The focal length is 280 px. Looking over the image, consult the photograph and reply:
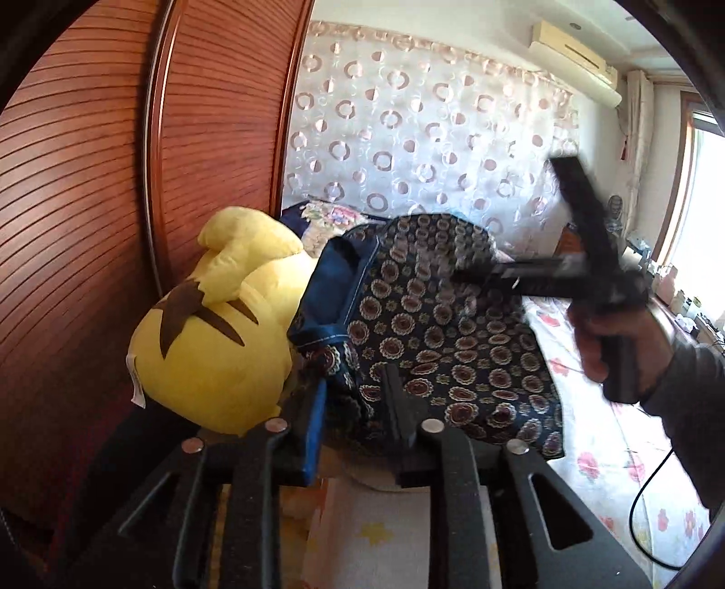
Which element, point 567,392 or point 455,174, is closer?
point 567,392

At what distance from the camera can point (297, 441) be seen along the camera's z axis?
2.83 inches

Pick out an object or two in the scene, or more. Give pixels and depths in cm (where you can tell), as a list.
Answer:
- yellow plush toy (212, 345): 28.5 cm
- wooden wardrobe (90, 218)
- bed (602, 435)

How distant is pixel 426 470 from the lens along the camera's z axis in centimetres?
6.4

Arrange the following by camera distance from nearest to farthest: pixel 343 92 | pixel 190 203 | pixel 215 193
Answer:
pixel 190 203 < pixel 215 193 < pixel 343 92

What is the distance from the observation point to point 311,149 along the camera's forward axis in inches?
68.87

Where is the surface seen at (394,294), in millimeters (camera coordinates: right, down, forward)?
(24, -7, 177)

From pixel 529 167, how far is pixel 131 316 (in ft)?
7.510

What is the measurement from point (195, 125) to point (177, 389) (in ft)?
1.960

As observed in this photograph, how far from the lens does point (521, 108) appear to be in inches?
52.55

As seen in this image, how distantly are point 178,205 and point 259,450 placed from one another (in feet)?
2.230

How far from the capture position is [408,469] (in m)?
0.064

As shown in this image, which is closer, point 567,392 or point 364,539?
point 364,539

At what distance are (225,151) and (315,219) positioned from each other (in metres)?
0.495

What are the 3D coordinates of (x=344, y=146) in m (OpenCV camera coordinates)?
(-0.083, -1.104, 1.714)

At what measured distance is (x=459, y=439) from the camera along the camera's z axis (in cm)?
6.8

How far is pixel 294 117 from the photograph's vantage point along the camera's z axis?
1619mm

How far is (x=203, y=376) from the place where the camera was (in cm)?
27.4
